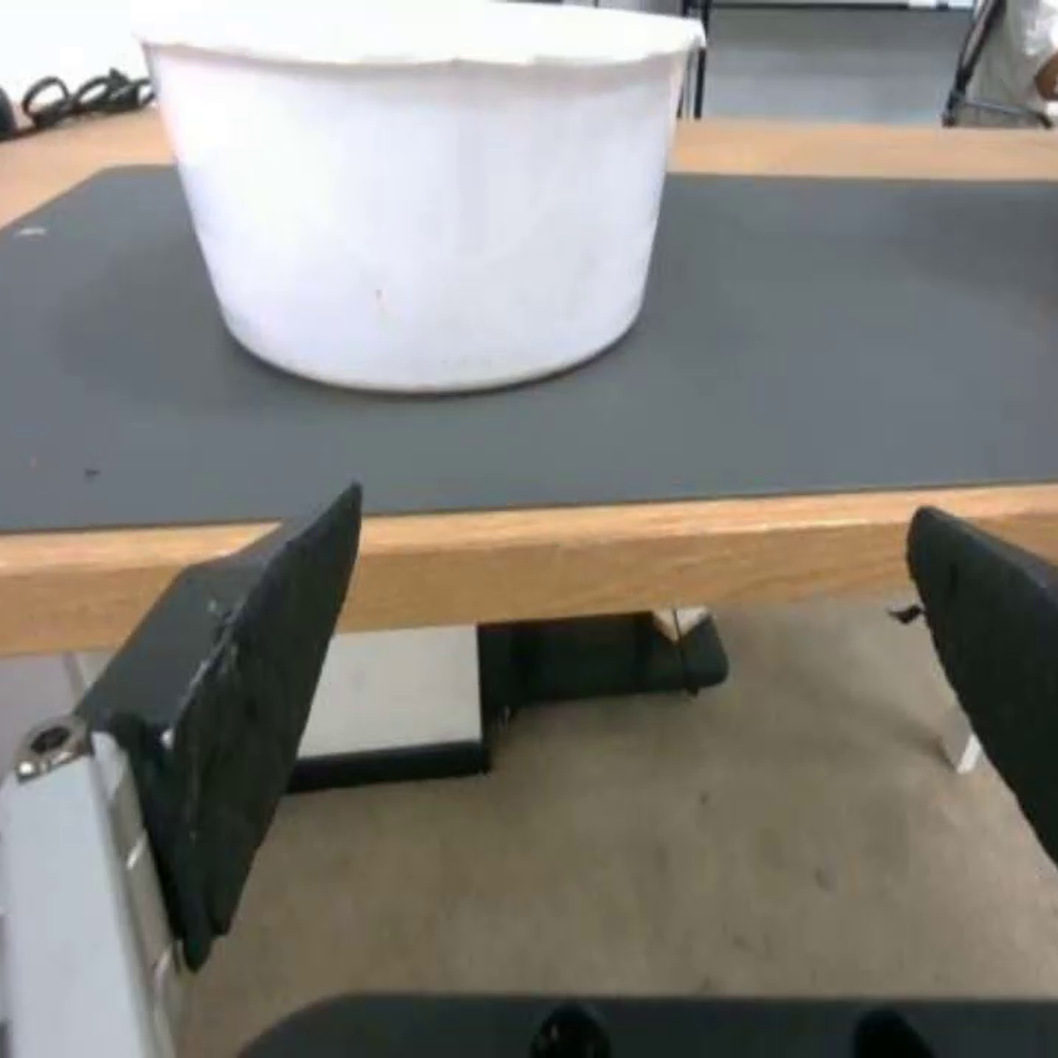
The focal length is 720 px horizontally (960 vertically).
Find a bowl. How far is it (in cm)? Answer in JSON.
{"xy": [423, 191], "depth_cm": 23.1}
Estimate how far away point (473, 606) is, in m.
0.229
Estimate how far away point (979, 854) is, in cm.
107.6
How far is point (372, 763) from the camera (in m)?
1.122
